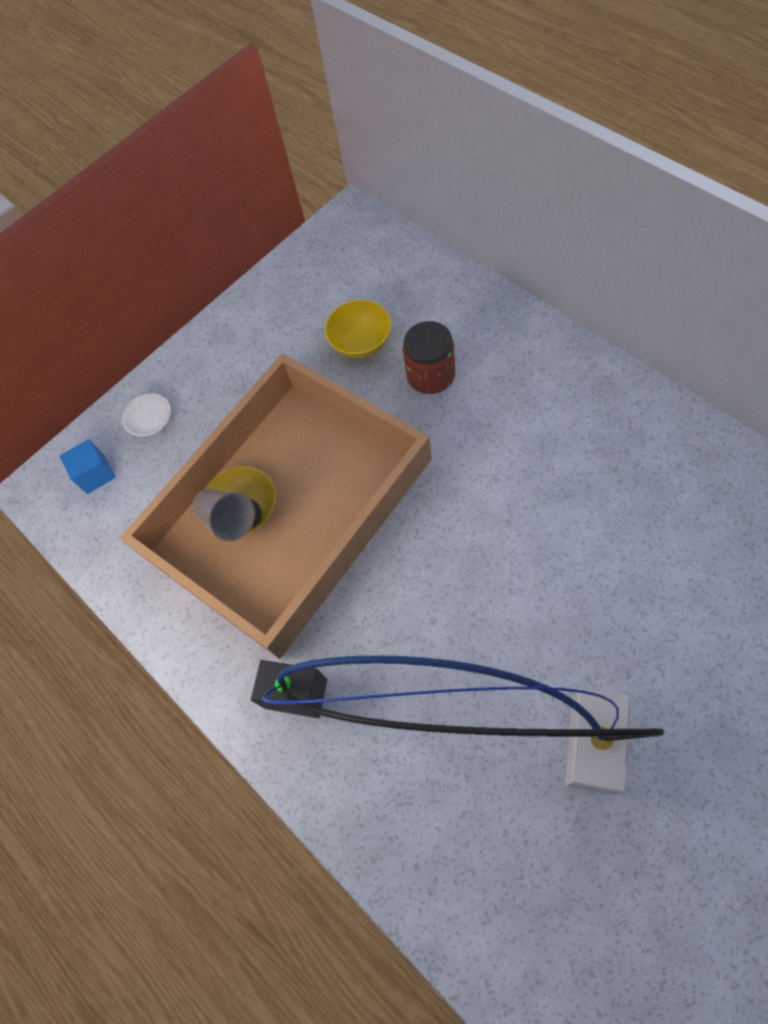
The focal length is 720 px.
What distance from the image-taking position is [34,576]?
1.928 m

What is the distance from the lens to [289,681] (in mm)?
972

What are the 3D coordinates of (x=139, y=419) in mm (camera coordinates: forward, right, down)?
(1272, -432, -163)

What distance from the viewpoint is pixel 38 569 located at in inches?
76.19

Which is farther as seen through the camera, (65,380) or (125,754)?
(125,754)

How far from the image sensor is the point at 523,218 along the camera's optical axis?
1.159 meters

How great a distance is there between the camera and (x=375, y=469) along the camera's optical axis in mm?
1180

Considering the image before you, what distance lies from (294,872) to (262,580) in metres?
0.808

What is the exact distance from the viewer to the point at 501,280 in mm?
1311

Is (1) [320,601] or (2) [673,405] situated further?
(2) [673,405]

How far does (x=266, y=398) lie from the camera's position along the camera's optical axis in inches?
47.86

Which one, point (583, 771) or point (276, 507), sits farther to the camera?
point (276, 507)

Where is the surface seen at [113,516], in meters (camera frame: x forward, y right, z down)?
(1.203, -0.452, 0.008)

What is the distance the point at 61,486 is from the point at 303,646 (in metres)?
0.524

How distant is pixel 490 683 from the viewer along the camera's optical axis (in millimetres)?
1024

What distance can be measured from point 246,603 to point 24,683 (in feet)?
3.360

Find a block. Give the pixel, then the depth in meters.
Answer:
(87,466), 1.183 meters

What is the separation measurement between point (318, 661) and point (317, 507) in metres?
0.351
